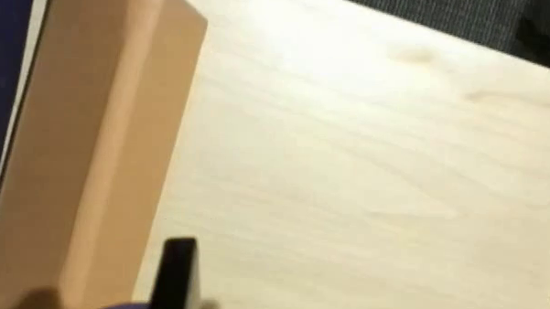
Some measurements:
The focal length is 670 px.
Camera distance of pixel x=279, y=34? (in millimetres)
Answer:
Pixel x=279, y=34 sits about 342 millimetres away.
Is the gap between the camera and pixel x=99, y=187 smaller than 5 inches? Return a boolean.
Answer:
False
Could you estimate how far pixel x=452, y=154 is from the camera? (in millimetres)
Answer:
I'd say 363 millimetres.
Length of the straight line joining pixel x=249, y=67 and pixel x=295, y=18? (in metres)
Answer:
approx 0.034 metres
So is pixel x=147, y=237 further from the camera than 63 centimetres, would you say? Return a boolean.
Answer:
False
